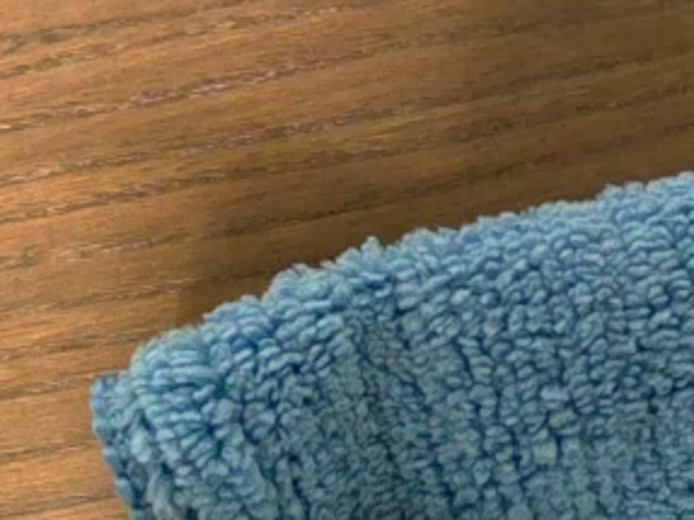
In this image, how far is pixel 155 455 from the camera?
0.089m

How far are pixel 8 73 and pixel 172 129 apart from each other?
0.079ft

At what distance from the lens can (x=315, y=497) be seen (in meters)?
0.090

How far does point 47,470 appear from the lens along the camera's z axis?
0.345 feet

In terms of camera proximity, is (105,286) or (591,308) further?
(105,286)

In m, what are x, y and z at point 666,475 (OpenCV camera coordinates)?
(0.037, 0.025, 0.087)

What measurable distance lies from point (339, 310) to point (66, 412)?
42mm

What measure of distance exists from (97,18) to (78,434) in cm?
5.5

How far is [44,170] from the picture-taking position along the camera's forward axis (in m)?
0.109

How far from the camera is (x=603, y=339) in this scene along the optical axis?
0.283 ft

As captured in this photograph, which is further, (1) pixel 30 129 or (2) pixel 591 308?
(1) pixel 30 129

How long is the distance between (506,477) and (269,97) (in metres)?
0.057

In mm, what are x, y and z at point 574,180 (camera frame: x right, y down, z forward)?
(29, -10, 99)

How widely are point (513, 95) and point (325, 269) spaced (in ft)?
0.113

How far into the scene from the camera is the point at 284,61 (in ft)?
0.347

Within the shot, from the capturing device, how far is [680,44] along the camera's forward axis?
9.8cm

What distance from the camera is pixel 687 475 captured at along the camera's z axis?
87 mm

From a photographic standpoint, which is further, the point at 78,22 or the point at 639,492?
the point at 78,22

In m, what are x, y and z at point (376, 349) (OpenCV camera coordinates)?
(0.004, 0.010, 0.089)

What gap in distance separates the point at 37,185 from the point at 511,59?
0.212 ft

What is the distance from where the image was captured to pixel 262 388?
89 mm
